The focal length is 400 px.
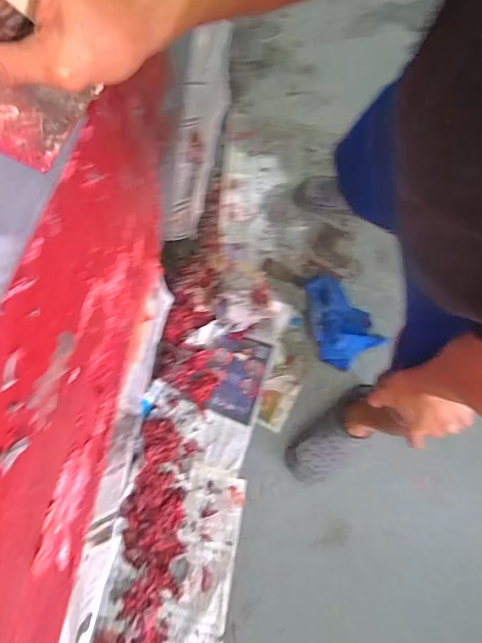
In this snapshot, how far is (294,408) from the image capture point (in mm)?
1075

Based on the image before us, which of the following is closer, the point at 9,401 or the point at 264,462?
the point at 9,401

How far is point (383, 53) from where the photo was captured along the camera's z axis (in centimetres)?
147.6

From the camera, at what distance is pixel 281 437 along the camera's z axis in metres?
1.06

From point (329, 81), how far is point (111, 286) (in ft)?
4.55

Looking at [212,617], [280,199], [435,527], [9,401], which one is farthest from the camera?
[280,199]

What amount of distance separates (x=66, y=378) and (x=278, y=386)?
0.73 meters

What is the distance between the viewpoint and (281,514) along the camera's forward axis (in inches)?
40.12

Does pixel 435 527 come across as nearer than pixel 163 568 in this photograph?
No

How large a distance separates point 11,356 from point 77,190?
0.16 m

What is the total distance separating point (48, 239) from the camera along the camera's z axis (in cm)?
31.5

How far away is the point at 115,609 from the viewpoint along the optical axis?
3.129ft

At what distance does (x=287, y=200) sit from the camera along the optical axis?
1.24 meters

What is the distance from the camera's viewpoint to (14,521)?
361 mm

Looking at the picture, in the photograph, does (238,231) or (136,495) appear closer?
(136,495)

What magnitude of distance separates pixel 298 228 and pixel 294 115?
0.49 meters

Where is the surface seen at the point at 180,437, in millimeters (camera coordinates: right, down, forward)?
(-158, 263, 1037)

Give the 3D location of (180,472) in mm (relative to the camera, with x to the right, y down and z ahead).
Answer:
(-152, 336, 1018)

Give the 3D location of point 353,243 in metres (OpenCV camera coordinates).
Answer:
(0.325, -0.254, 1.209)

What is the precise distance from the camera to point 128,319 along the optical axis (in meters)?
0.63

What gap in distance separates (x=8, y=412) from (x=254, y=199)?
1.04m

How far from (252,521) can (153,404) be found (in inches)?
13.55

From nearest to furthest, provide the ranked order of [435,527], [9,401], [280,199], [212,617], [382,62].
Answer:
[9,401] < [212,617] < [435,527] < [280,199] < [382,62]
